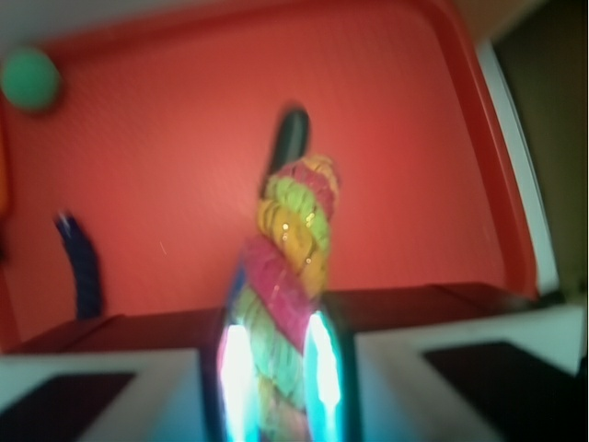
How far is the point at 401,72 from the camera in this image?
0.23 m

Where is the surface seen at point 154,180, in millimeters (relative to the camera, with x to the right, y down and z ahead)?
(-91, -33, 219)

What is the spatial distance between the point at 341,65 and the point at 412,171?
0.10m

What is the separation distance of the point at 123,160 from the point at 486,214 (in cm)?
28.1

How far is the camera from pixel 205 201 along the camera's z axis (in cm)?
22.1

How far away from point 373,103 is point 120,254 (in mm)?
220

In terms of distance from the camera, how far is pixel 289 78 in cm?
22.7

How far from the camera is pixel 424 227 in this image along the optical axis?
0.753ft

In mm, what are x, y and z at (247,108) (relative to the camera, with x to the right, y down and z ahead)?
(-24, -87, 225)

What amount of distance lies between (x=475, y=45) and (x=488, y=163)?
3.66 inches

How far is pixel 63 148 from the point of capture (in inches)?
8.51

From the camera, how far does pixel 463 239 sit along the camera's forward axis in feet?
0.76

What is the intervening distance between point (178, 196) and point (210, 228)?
0.03 m

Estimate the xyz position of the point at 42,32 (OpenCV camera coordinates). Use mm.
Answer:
(-187, -152, 214)

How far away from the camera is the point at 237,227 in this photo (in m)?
0.22

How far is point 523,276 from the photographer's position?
220 mm

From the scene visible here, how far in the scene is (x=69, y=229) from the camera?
8.09 inches

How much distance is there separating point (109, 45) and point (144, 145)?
0.08m
